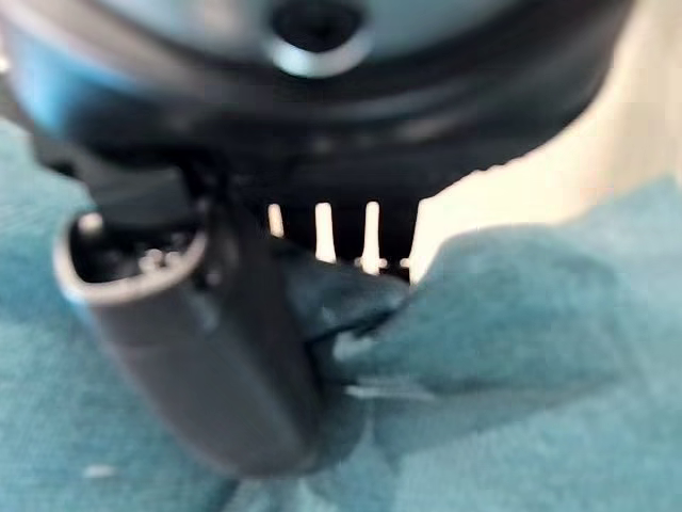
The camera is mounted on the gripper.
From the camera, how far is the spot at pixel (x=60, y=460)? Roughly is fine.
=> About 8 cm.
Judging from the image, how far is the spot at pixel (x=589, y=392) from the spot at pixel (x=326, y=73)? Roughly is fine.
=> About 10 cm.
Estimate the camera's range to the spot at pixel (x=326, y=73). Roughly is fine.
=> About 5 cm.
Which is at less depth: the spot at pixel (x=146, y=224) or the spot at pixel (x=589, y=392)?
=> The spot at pixel (x=146, y=224).
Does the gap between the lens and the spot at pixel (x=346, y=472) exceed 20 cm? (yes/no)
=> No.
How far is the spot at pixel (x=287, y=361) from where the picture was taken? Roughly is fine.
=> About 8 cm.
